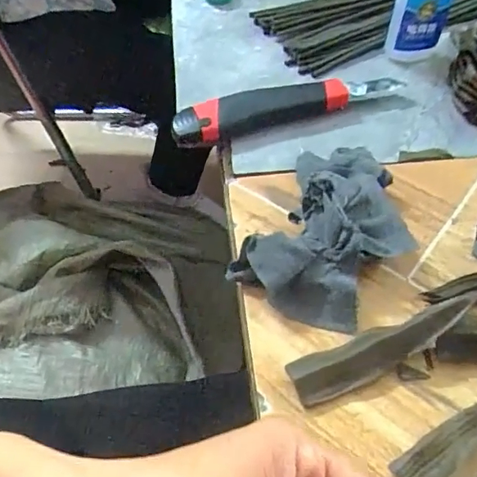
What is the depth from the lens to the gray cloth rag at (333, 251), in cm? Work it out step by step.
Edges: (381, 164), (282, 314)
True size across the line of sight ≈ 11.3 cm
Size in the image = √((381 - 282)² + (314 - 164)²) = 180 px
Focal length ≈ 500 px
Depth = focal length × true size / size in the image = 500 × 11.3 / 180 = 31.4 cm
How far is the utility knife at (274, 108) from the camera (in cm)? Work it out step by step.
Edges: (174, 141), (398, 80)
True size across the line of sight ≈ 18.5 cm
Size in the image = √((398 - 174)² + (141 - 80)²) = 232 px
Depth = focal length × true size / size in the image = 500 × 18.5 / 232 = 39.9 cm
